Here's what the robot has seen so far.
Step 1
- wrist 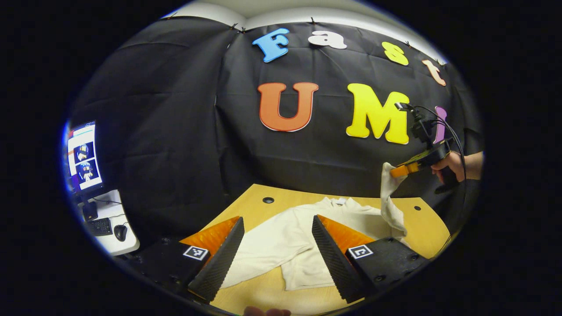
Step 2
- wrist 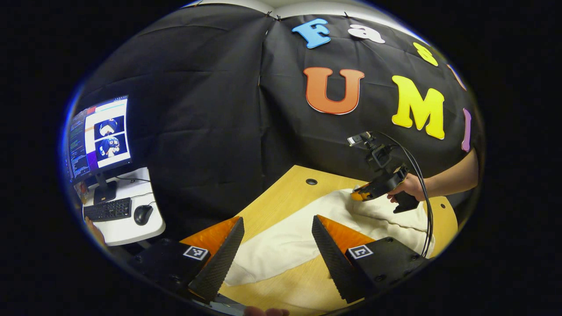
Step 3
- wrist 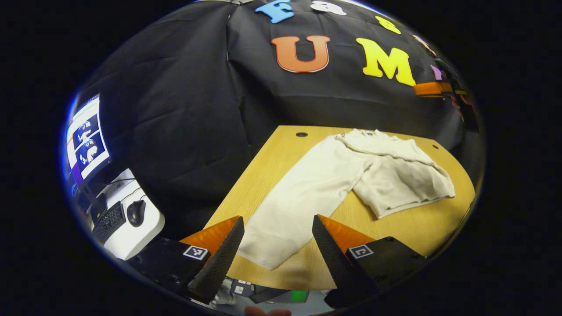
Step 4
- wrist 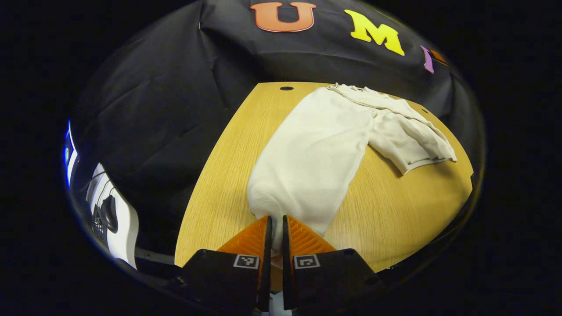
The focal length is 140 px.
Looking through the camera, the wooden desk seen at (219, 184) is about 172 mm away.
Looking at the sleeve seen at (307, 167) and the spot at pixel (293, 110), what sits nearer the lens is the sleeve seen at (307, 167).
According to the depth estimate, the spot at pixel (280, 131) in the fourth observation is 224 mm from the camera.
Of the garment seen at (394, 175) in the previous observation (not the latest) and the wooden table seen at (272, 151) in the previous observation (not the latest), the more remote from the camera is the wooden table.
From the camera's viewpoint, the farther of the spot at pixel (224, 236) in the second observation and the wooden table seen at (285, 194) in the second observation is the wooden table seen at (285, 194) in the second observation.
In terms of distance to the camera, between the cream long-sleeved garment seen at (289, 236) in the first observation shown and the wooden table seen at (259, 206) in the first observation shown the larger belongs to the wooden table.
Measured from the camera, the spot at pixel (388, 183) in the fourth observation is 156 mm away.
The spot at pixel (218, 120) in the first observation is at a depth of 686 mm.
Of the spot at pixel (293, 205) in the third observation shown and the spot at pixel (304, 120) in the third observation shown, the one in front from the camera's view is the spot at pixel (293, 205) in the third observation shown.
